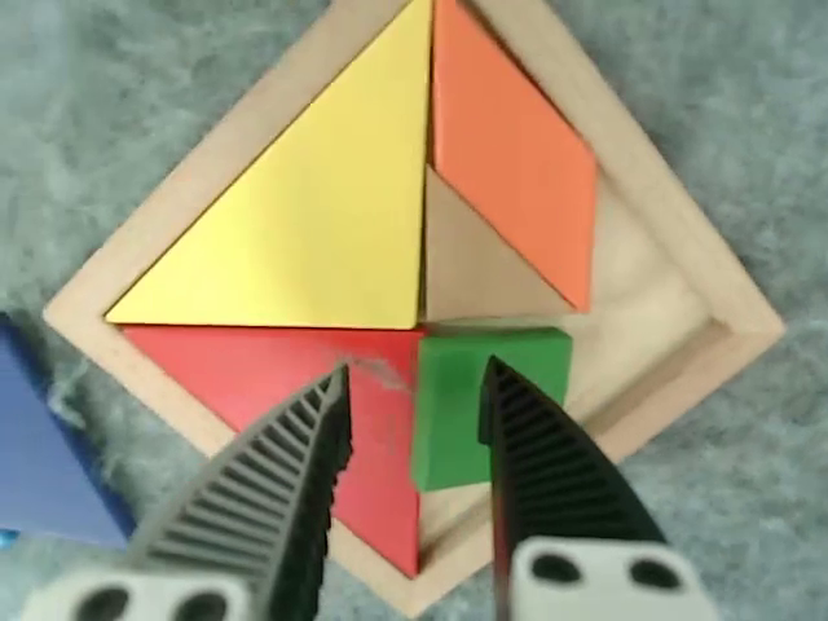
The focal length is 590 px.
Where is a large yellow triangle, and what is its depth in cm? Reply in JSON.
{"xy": [308, 242], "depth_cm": 11.9}
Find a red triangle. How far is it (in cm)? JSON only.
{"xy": [239, 371], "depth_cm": 13.0}
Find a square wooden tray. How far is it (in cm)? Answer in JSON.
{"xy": [679, 320], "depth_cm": 13.0}
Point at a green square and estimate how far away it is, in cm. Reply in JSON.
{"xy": [449, 458], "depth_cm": 13.5}
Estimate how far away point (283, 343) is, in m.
0.128
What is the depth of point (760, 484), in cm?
14.2
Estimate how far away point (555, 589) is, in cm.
6.9
